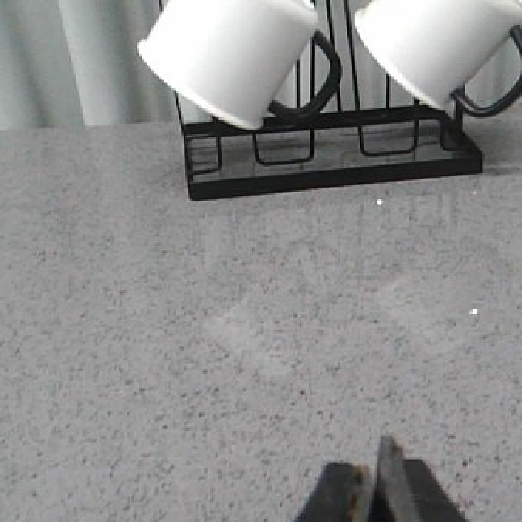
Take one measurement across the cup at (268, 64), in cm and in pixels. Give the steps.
Physical size ≈ 12.9 cm
Edge pixels: (147, 64), (340, 64)
Size in pixels = 340 − 147 = 193 px
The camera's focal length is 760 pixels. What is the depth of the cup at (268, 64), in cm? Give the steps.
Distance from the camera = focal length × physical size / size in pixels = 760 × 12.9 / 193 = 50.8 cm
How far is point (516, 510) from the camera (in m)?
0.31
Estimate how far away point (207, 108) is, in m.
0.49
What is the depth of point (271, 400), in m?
0.37
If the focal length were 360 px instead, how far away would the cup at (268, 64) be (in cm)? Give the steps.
Distance from the camera = focal length × physical size / size in pixels = 360 × 12.9 / 193 = 24.1 cm
